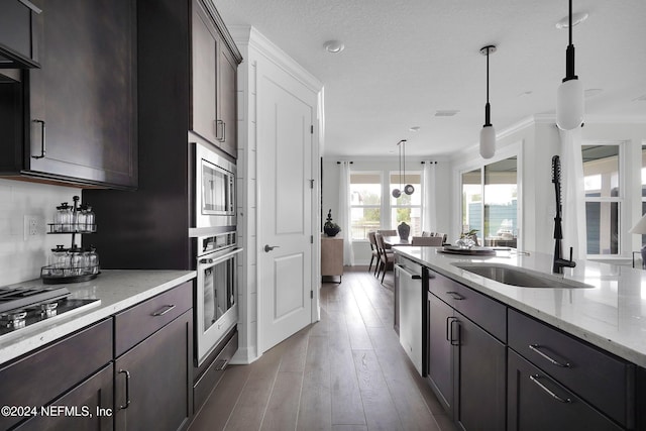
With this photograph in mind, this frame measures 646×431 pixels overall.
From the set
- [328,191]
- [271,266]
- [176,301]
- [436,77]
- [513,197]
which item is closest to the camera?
[176,301]

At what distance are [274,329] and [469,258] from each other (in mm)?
1681

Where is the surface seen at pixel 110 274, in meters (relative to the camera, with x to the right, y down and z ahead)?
(-1.02, 0.28, 1.60)

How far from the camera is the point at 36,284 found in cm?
137

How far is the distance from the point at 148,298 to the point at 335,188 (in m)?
6.83

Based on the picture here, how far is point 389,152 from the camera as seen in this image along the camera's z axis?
7.55 m

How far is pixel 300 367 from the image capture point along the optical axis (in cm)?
247

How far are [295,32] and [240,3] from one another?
477mm

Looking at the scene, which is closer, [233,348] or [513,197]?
[233,348]

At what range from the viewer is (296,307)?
3.18 meters

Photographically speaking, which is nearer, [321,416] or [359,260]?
[321,416]

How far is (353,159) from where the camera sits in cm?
802

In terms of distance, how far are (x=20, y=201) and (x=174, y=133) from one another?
2.27 ft

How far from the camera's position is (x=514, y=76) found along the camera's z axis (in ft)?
11.0

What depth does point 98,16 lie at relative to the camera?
54.7 inches

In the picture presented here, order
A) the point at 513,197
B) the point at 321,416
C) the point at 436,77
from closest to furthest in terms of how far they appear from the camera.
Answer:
the point at 321,416, the point at 436,77, the point at 513,197

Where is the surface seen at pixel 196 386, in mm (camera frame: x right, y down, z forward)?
(-641, 863, 1684)

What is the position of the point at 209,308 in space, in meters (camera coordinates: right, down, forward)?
(-0.65, 0.53, 1.91)

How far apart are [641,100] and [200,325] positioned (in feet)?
18.2

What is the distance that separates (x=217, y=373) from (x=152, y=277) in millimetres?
840

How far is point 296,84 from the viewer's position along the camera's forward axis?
10.5 feet

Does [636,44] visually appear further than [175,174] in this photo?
Yes

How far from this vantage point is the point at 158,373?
1345 mm
